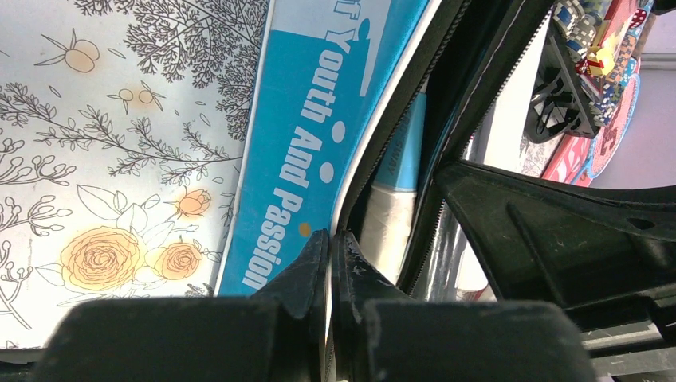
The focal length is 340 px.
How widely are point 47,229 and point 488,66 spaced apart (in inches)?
8.65

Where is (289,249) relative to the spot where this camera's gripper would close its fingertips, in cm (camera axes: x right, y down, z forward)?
(-2.3, 0.9, 2.6)

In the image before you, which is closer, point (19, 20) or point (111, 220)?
point (19, 20)

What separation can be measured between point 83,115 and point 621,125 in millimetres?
952

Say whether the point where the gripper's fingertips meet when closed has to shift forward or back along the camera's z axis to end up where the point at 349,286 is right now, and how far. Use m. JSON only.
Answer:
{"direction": "back", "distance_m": 0.065}

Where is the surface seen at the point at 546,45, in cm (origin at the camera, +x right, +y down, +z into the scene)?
(21.8, -15.7, 35.7)

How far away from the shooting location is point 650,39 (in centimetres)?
71.8

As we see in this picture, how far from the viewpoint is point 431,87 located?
15.2 cm

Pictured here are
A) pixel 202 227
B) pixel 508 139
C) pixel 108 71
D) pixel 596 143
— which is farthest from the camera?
pixel 596 143

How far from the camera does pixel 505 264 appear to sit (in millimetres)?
163

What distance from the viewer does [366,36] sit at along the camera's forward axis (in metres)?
0.130

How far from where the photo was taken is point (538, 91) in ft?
1.353

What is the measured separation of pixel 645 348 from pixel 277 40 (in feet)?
0.636

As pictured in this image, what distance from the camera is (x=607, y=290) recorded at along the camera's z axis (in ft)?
0.460

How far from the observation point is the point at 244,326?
31mm

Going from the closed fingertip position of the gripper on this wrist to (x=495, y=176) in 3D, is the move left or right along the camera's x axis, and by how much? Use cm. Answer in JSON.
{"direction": "right", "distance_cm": 7.3}

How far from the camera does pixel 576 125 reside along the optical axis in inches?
19.44

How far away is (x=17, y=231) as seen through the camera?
16.2 centimetres

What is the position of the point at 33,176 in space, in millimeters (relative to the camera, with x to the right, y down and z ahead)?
(-144, -9, 159)

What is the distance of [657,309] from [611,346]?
0.073 feet

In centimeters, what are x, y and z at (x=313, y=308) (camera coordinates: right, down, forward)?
(-0.5, 2.2, 6.7)

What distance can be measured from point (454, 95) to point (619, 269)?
0.100 metres

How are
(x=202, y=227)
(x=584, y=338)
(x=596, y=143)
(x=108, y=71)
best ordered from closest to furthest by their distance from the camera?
(x=584, y=338)
(x=108, y=71)
(x=202, y=227)
(x=596, y=143)

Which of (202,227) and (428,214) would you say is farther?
(202,227)

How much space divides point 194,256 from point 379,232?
0.425ft

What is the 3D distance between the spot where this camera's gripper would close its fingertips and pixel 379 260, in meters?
0.033

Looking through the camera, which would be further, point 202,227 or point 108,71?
point 202,227
